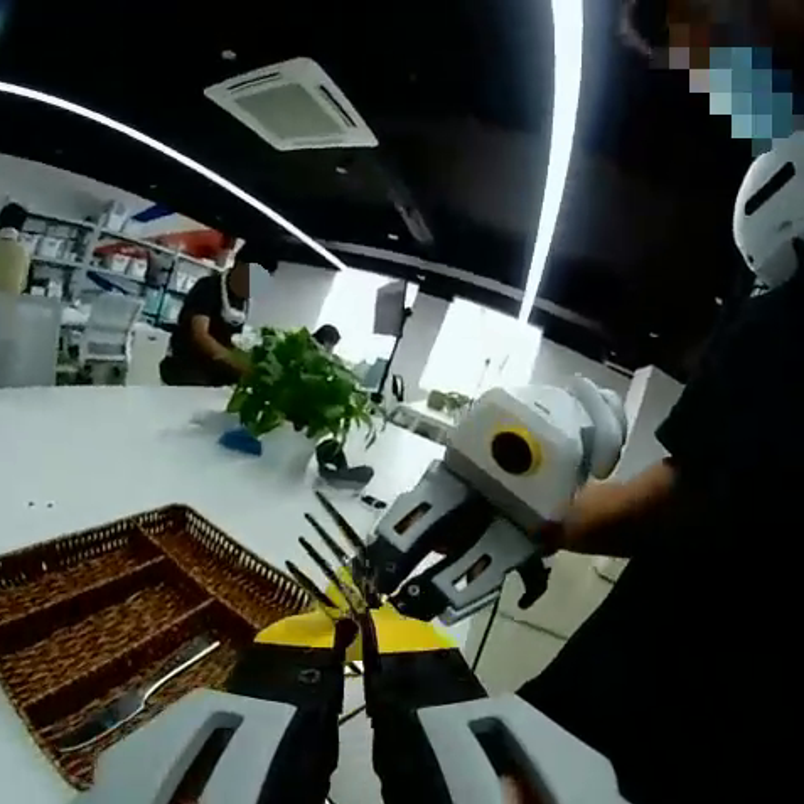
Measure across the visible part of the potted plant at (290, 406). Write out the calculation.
Actual span ≈ 25.6 cm
Opposite edges: (257, 435), (342, 364)
Span in pixels = sqrt((342 - 257)^2 + (435 - 364)^2) = 111 px
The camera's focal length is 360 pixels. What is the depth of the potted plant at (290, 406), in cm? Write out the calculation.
Depth = focal length * actual span / span in pixels = 360 * 25.6 / 111 = 83.0 cm
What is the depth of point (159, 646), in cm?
25.2
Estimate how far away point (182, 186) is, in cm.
354.5
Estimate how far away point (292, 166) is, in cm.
297.3
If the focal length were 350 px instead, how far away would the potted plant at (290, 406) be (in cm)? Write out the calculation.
Depth = focal length * actual span / span in pixels = 350 * 25.6 / 111 = 80.7 cm
